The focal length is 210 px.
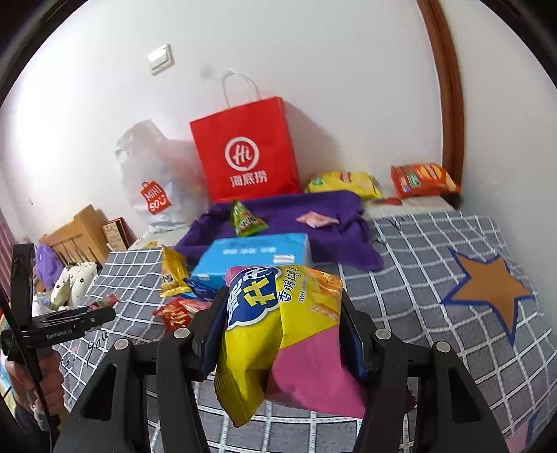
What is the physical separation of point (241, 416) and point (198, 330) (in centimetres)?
3.9

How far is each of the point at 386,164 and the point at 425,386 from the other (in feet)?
1.998

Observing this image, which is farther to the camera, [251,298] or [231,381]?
[251,298]

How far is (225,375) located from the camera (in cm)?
6.7

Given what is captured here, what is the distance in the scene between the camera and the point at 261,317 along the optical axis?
78 millimetres

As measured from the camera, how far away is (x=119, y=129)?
53.5 cm

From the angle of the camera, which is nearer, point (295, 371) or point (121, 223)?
point (295, 371)

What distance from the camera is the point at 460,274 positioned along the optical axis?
23.1 cm

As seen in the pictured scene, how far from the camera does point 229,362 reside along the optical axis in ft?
0.226

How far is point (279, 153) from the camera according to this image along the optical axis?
0.464m

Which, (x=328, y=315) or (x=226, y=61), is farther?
(x=226, y=61)

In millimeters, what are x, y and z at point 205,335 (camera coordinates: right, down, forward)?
(-29, 37, 71)

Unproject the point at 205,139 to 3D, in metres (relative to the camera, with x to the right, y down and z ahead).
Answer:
(-0.190, -0.240, 0.464)

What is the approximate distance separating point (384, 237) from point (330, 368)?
320mm

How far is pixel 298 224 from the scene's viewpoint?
0.442 m

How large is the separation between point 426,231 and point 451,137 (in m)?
0.359

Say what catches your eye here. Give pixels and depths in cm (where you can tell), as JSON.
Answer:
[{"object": "orange star", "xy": [488, 288]}, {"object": "purple towel", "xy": [296, 216]}, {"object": "yellow bag", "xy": [343, 183], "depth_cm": 50.4}, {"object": "red pack", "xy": [178, 314], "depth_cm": 25.9}, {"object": "orange bag", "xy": [421, 179], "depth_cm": 45.9}]

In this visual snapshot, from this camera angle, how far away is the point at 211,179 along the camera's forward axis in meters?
0.527
